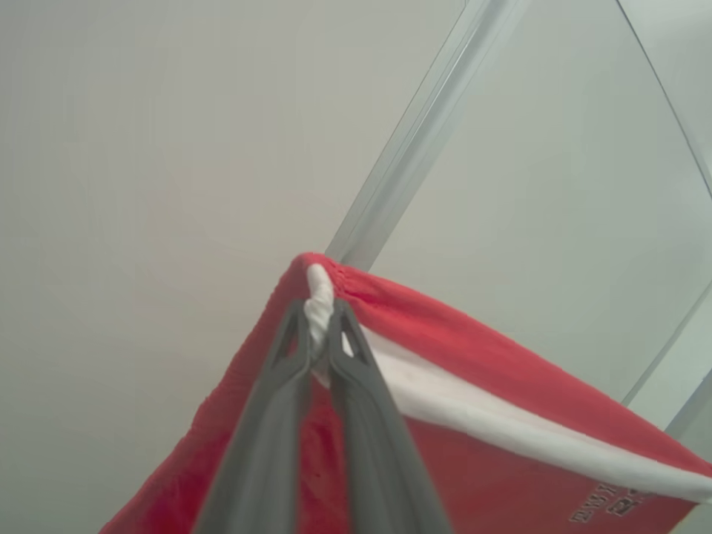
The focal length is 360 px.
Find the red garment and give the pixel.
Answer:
[518,481]

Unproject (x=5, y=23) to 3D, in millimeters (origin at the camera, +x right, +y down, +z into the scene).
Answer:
(-249, -176, 232)

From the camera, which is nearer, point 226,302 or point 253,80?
point 253,80

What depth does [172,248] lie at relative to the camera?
348 mm

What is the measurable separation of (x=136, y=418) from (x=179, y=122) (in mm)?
333

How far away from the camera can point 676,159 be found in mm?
737

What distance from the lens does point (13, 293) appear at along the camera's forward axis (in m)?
0.29

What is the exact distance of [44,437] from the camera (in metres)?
0.35

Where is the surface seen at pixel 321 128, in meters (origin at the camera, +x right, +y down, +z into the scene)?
(-0.035, -0.141, 0.376)

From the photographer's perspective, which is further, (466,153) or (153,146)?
(466,153)

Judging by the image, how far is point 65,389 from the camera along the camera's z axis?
345 millimetres

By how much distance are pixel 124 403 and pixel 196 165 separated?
0.917 ft

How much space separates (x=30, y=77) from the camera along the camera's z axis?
0.25 meters

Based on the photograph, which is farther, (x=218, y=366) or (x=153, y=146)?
(x=218, y=366)

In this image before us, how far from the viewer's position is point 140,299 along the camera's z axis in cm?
35.1

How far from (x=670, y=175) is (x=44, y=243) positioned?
1.01 m

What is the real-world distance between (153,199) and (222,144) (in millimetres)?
82

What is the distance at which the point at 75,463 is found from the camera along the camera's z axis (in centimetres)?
37.9
